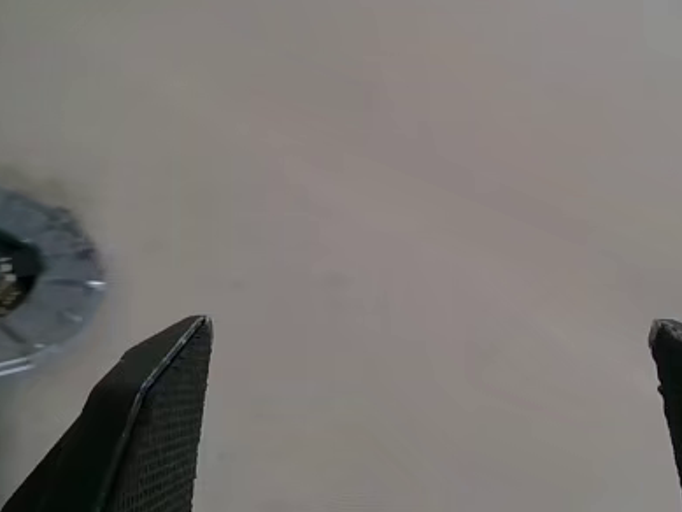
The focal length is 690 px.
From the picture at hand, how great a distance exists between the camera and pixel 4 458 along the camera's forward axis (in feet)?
0.634

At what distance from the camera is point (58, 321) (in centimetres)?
19.5

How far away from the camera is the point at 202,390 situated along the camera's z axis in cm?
10.1

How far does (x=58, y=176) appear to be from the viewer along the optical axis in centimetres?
24.7

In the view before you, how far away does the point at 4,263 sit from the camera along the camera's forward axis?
8.28 inches

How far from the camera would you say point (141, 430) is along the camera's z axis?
0.075m

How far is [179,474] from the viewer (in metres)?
0.088

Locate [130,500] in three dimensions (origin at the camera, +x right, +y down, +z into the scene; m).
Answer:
(-0.021, 0.025, 0.070)

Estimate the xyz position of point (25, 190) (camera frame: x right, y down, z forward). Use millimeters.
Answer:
(-110, -23, 242)

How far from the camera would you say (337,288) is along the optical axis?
25.0 cm

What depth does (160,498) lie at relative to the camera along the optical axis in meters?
0.079

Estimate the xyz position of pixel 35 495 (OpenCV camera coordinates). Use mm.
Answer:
(-29, 23, 67)
